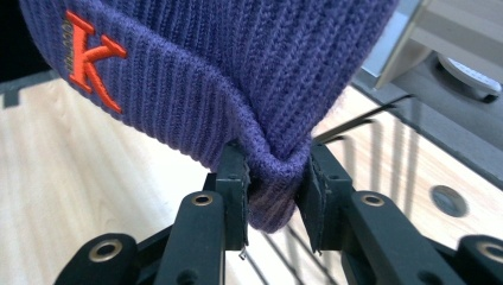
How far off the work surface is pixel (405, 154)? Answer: Relative to the work surface, the height of pixel (405, 154) is 0.0cm.
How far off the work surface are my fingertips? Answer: To bring its tips level with the work surface, the hand must descend 21.9cm.
